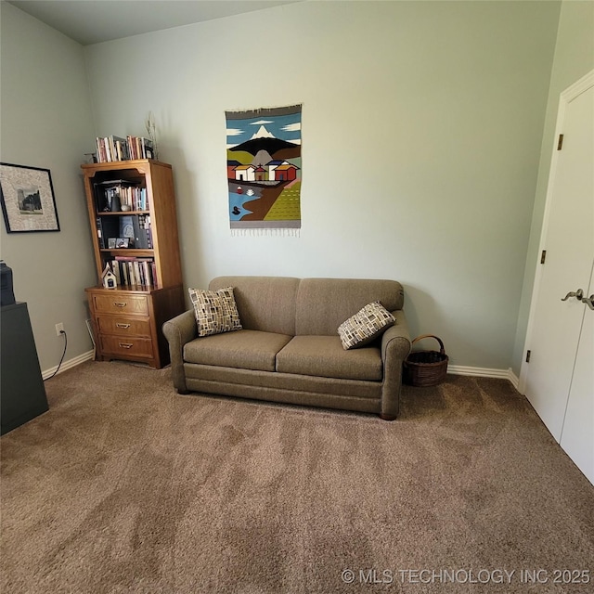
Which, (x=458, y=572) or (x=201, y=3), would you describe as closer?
(x=458, y=572)

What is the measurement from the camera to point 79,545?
4.43 ft

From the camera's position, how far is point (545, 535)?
136cm

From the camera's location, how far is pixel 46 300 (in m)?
2.88

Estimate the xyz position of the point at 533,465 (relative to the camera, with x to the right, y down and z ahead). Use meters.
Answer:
(1.29, 0.92, 1.75)

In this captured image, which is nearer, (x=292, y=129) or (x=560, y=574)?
(x=560, y=574)

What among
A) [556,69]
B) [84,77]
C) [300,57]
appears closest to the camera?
[556,69]

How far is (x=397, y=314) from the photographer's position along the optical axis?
99.7 inches

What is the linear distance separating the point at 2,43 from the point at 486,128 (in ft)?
12.3

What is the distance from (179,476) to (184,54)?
11.1 feet

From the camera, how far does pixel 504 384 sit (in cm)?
263

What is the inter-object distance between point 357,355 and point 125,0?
3.23 meters

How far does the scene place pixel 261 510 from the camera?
59.1 inches

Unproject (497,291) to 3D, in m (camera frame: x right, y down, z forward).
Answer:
(1.64, -0.04, 2.62)

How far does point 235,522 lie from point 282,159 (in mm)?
2623

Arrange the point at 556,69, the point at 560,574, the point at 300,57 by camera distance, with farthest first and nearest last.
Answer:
the point at 300,57, the point at 556,69, the point at 560,574

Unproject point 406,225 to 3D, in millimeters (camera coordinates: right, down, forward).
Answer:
(920, -594, 2676)

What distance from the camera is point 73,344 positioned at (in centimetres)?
315

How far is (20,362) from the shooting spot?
2.15 meters

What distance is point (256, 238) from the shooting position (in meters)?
3.04

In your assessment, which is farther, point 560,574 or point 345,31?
point 345,31

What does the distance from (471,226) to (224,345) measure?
2163 mm

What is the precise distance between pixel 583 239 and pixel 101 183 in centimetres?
381
